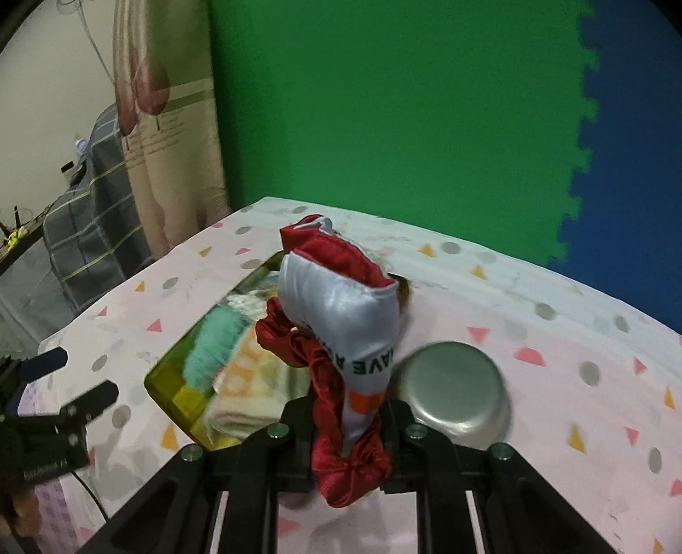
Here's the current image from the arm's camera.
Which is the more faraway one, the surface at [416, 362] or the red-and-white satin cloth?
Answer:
surface at [416, 362]
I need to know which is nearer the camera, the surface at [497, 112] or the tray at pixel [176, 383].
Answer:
tray at pixel [176, 383]
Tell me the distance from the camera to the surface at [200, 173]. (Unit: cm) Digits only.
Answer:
59.6
